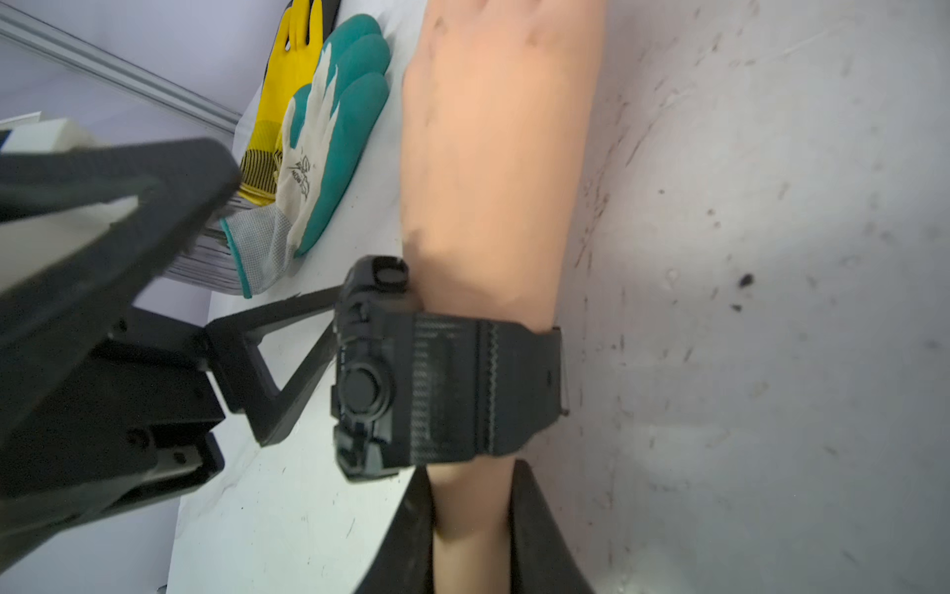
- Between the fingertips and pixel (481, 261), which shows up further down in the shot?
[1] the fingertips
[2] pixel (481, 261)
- 1
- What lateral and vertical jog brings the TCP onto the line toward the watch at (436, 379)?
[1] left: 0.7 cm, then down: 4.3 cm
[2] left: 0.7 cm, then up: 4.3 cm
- 2
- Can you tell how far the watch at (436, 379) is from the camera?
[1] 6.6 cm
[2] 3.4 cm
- 1
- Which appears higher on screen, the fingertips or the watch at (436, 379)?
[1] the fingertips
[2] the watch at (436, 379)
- 2
